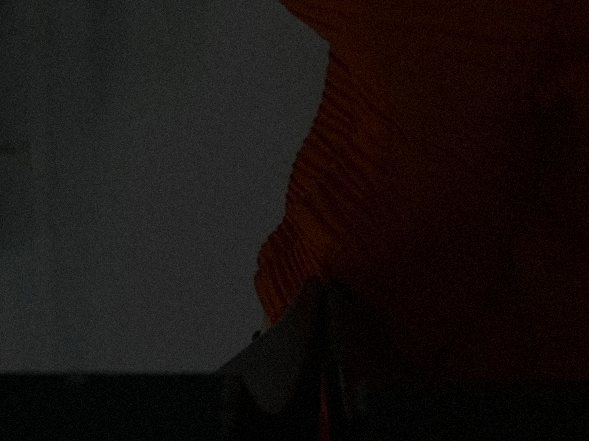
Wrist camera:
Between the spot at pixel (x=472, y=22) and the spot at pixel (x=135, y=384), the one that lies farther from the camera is the spot at pixel (x=472, y=22).
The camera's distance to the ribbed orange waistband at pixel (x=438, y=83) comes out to 131 mm.
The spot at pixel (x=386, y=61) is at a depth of 135 mm.
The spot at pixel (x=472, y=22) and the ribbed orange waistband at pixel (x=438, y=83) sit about 15 mm from each other.
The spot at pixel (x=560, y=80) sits 114 mm from the camera.
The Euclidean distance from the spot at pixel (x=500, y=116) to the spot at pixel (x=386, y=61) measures 30 mm.
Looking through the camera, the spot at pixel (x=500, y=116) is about 126 mm away.
